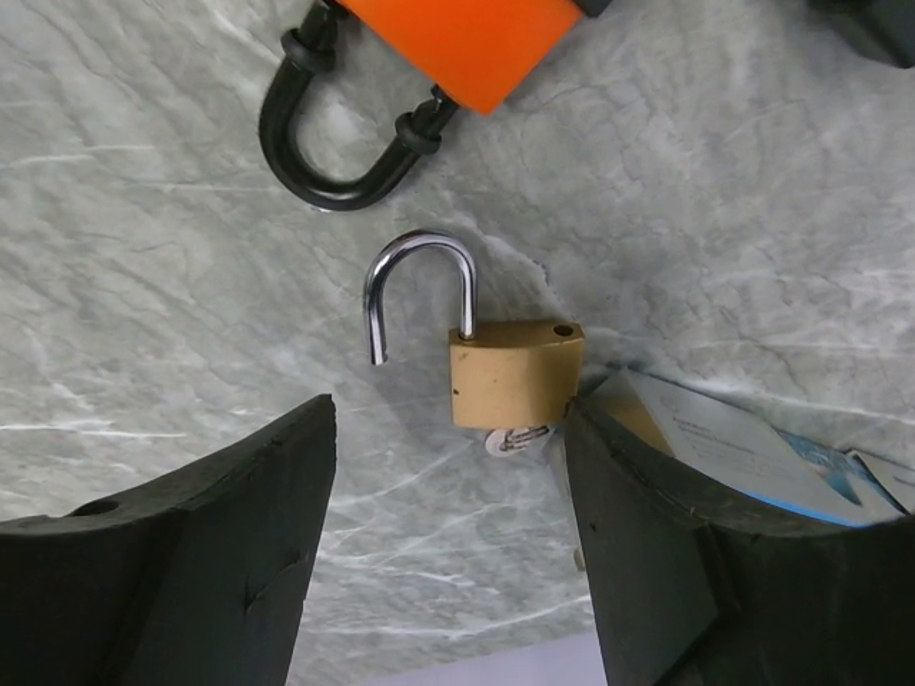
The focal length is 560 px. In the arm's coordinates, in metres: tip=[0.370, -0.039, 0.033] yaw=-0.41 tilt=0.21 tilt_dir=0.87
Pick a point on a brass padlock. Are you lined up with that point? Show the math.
Brass padlock: at (516, 370)
Spot straight below the gripper: (447, 382)
Gap right in the image ≈ 0.019 m
Gap up in the image ≈ 0.006 m
Image right, in the arm's axes = (cos(yaw), sin(yaw)) = (cos(-0.41), sin(-0.41)) = (0.917, -0.399)
Image up, in the arm's axes = (-sin(yaw), cos(yaw)) = (0.399, 0.917)
Move = gap right × image right + gap up × image up = 0.019 × (0.917, -0.399) + 0.006 × (0.399, 0.917) = (0.020, -0.002) m
Goal = tip + move = (0.370, -0.039) + (0.020, -0.002) = (0.390, -0.041) m
Distance to move = √(0.020² + (-0.002)²) = 0.02010 m
Lined up (within 0.02 m)? 0.02010 ≥ 0.02, so no
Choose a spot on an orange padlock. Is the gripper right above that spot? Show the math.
Orange padlock: at (478, 49)
Spot straight below the gripper: (447, 382)
Gap right in the image ≈ 0.007 m
Gap up in the image ≈ 0.086 m
Image right, in the arm's axes = (cos(yaw), sin(yaw)) = (cos(-0.41), sin(-0.41)) = (0.917, -0.399)
Image up, in the arm's axes = (-sin(yaw), cos(yaw)) = (0.399, 0.917)
Move = gap right × image right + gap up × image up = 0.007 × (0.917, -0.399) + 0.086 × (0.399, 0.917) = (0.041, 0.076) m
Goal = tip + move = (0.370, -0.039) + (0.041, 0.076) = (0.411, 0.037) m
Distance to move = √(0.041² + 0.076²) = 0.086 m
Lined up (within 0.02 m)? 0.086 ≥ 0.02, so no
